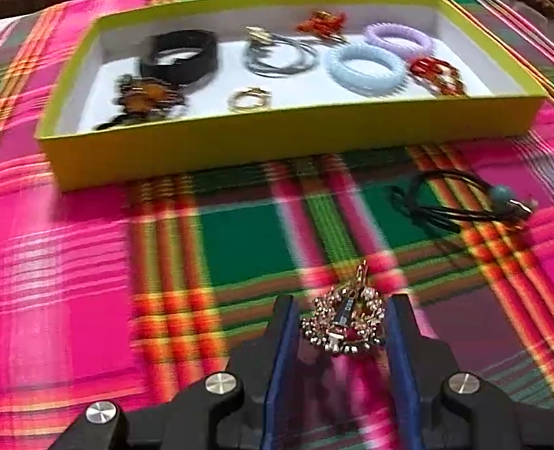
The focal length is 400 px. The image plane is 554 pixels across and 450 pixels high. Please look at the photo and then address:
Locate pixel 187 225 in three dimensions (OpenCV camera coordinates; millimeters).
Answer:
(-39, 1, 174)

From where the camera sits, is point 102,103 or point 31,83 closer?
point 102,103

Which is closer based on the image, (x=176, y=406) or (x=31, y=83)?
(x=176, y=406)

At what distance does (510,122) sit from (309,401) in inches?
7.46

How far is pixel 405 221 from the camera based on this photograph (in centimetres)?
17.5

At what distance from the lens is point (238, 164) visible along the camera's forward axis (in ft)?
0.639

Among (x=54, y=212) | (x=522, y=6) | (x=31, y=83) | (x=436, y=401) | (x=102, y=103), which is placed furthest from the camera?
(x=522, y=6)

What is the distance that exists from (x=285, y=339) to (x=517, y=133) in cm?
20.2

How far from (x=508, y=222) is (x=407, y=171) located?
5.8 cm

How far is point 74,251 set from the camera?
16.4 centimetres

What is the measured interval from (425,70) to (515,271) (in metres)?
0.149

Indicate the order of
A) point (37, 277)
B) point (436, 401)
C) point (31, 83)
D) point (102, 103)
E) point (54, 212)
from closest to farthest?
point (436, 401) → point (37, 277) → point (54, 212) → point (102, 103) → point (31, 83)

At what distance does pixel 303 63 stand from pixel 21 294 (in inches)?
8.45

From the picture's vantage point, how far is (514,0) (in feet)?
1.760

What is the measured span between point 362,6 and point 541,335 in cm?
26.7

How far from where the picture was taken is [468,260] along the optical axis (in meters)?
0.162

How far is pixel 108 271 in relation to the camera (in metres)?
0.159

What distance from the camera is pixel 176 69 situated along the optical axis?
223 millimetres

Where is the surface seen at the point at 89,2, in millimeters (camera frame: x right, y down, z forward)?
(-208, -226, 346)

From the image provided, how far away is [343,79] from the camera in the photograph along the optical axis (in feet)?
0.772

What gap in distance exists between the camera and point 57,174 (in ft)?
0.578

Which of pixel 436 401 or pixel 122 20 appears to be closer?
pixel 436 401

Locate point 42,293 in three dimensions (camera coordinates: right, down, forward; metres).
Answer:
(-0.102, 0.030, 0.151)
